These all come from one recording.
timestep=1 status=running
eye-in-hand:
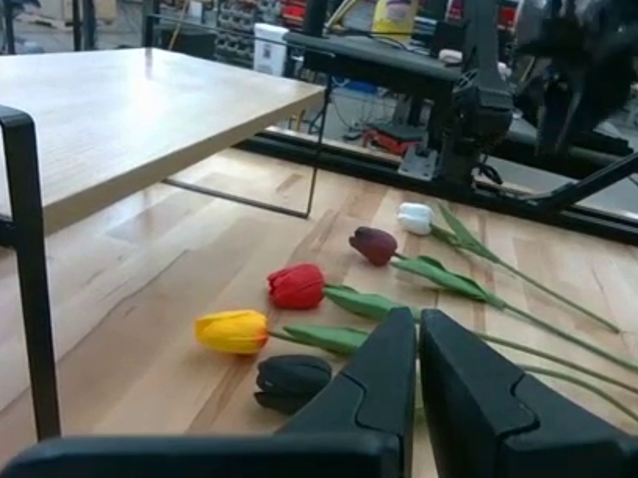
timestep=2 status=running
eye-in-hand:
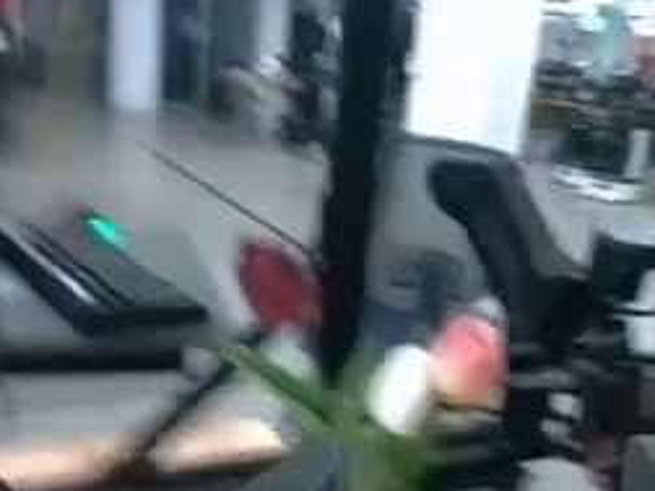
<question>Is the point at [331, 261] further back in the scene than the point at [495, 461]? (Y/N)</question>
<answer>N.</answer>
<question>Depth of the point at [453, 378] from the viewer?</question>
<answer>I'd say 413mm.</answer>
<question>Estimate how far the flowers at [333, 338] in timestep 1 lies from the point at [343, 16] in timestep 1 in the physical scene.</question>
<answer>They're about 1146mm apart.</answer>
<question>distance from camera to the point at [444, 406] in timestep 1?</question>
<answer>79mm or so.</answer>
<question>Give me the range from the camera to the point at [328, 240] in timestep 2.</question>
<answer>735mm.</answer>
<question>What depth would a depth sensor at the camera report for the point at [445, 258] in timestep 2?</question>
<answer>I'd say 2810mm.</answer>
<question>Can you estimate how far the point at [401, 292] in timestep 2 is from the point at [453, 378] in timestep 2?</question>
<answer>Roughly 2415mm in a straight line.</answer>
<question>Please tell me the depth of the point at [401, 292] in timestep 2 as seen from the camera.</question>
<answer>It's roughly 2819mm from the lens.</answer>
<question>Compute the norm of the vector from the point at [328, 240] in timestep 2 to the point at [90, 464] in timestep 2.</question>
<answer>Roughly 331mm in a straight line.</answer>
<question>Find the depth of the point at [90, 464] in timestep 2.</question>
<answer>About 828mm from the camera.</answer>
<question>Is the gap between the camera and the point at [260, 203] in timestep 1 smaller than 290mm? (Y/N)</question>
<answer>N.</answer>
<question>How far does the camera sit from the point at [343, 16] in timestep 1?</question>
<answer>Its depth is about 1308mm.</answer>
